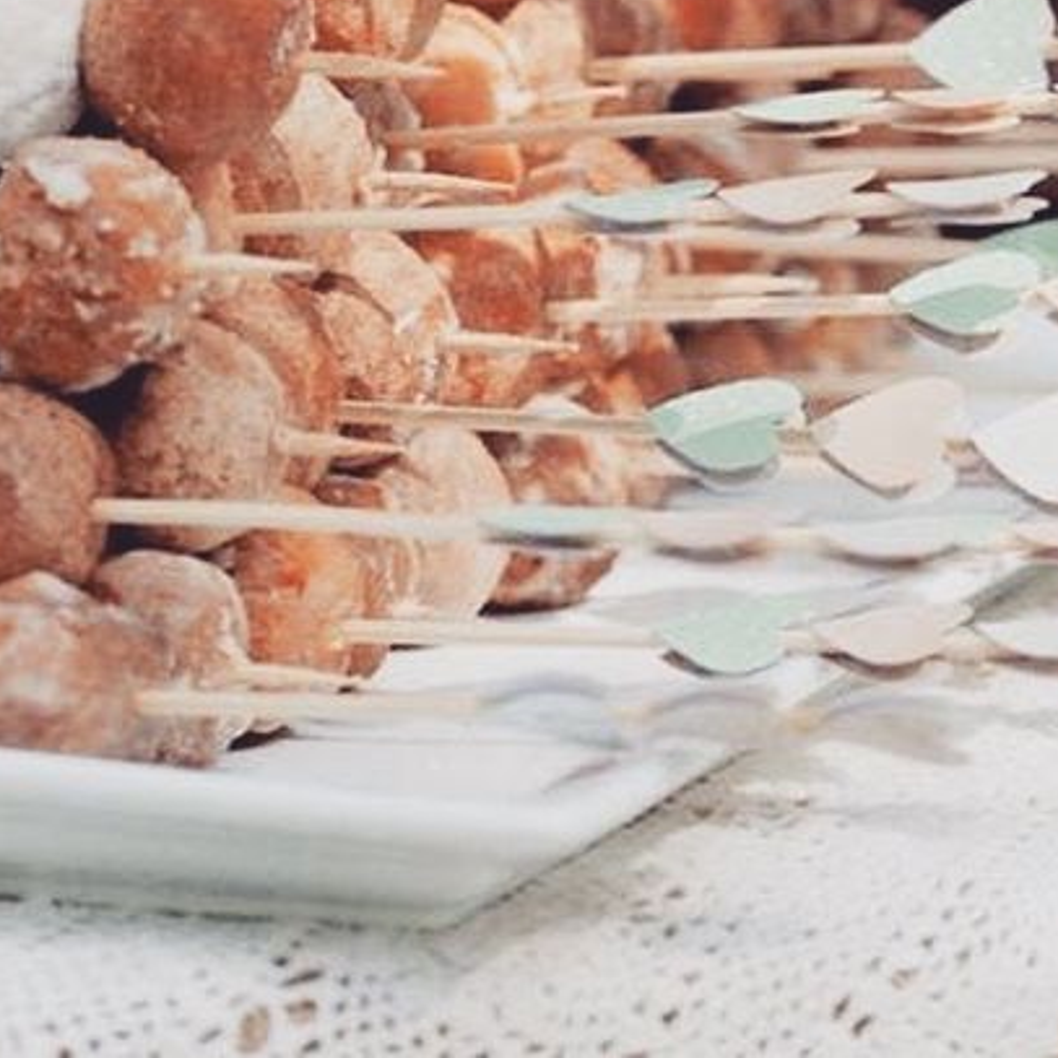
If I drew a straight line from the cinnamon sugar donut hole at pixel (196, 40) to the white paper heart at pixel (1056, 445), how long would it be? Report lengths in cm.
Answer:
13.6 cm
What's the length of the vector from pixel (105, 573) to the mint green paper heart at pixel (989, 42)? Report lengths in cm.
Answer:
15.1 cm
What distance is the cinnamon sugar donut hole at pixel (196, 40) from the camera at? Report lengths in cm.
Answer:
84.3 cm
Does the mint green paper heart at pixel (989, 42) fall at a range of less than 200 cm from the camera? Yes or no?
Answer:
Yes
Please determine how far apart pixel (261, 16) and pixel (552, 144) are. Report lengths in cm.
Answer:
13.7 cm
